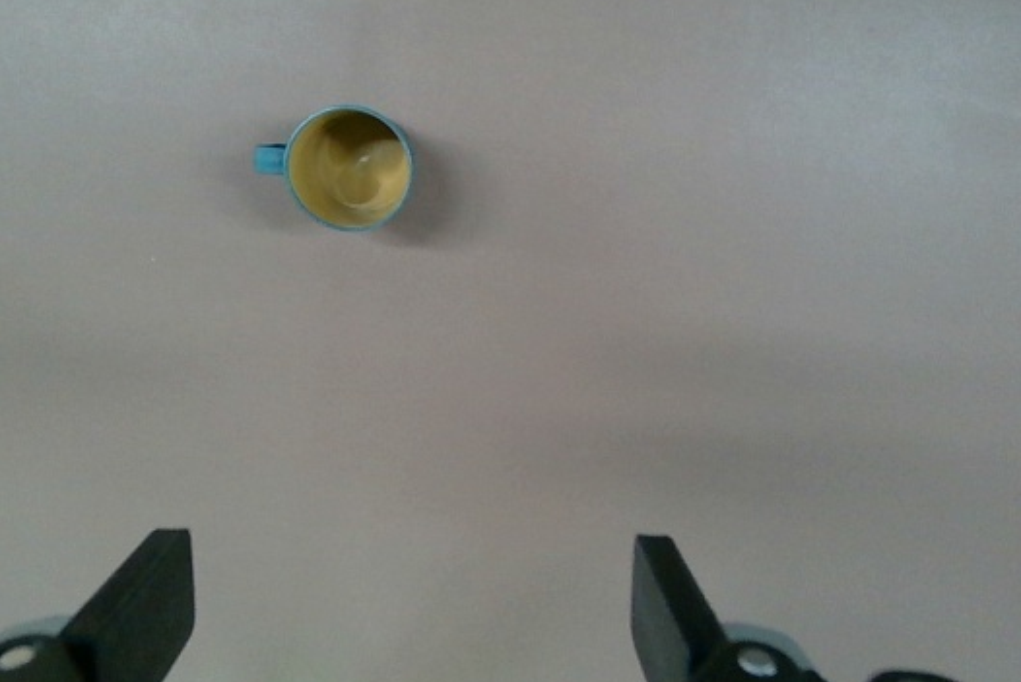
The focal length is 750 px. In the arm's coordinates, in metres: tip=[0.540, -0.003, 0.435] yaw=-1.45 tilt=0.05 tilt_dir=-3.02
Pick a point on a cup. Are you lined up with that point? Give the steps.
Cup: pixel (350, 166)
Going straight down, the gripper lands at: (449, 262)
Offset right in the picture ≈ -0.074 m
Offset up in the picture ≈ 0.077 m
Picture right, in the arm's axes = (cos(yaw), sin(yaw)) = (cos(-1.45), sin(-1.45)) = (0.121, -0.993)
Picture up, in the arm's axes = (-sin(yaw), cos(yaw)) = (0.993, 0.121)
Move = offset right * picture right + offset up * picture up = -0.074 * (0.121, -0.993) + 0.077 * (0.993, 0.121) = (0.068, 0.083) m
Goal = tip + move = (0.540, -0.003) + (0.068, 0.083) = (0.608, 0.080) m
Length of the move = sqrt(0.068^2 + 0.083^2) = 0.107 m
Lined up (within 0.02 m)? 0.107 >= 0.02, so no
